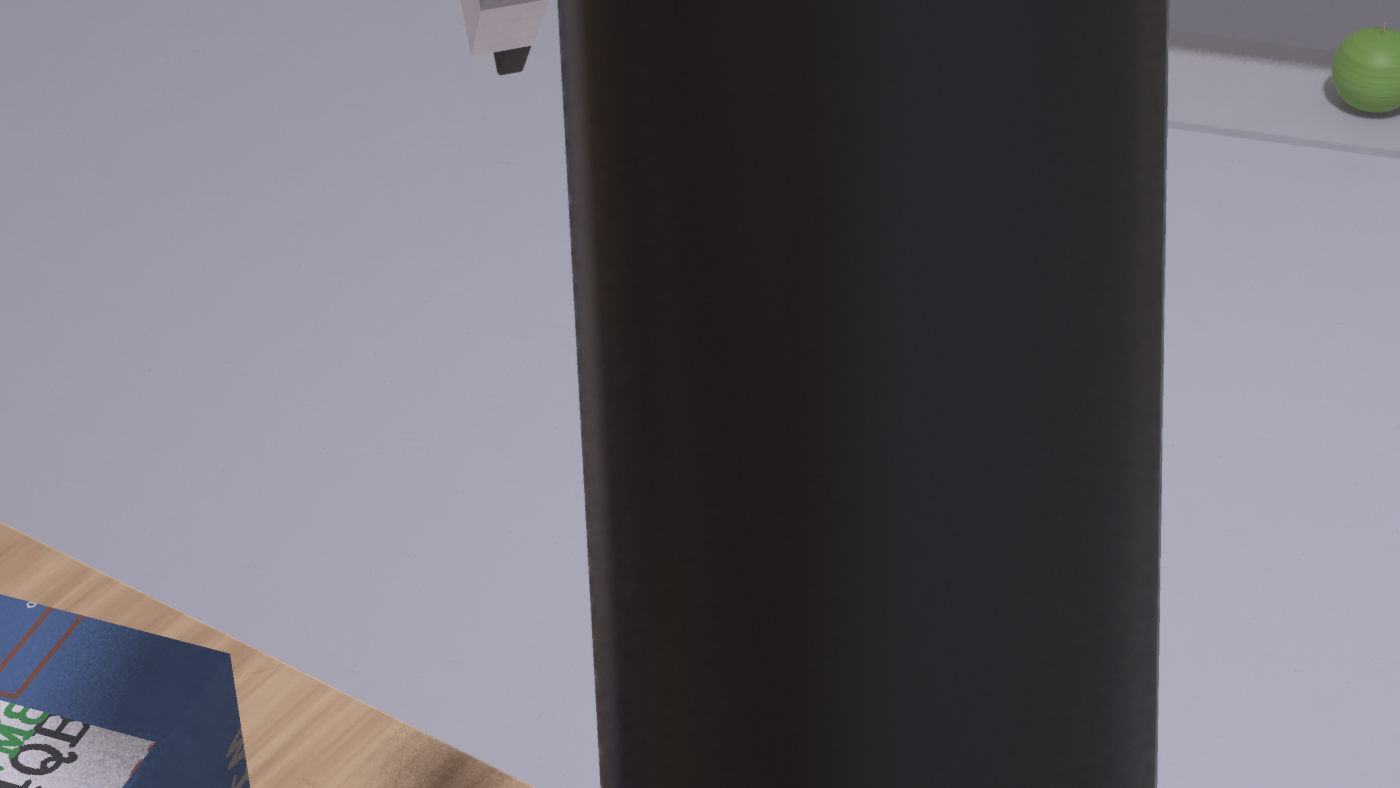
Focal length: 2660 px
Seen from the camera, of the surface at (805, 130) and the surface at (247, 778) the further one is the surface at (247, 778).
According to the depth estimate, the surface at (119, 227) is two hundred eighteen centimetres from the camera.
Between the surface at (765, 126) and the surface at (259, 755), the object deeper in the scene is the surface at (259, 755).
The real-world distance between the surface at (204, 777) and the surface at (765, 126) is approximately twenty-five centimetres.
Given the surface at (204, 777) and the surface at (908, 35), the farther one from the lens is the surface at (204, 777).
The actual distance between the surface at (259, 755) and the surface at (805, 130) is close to forty-five centimetres.
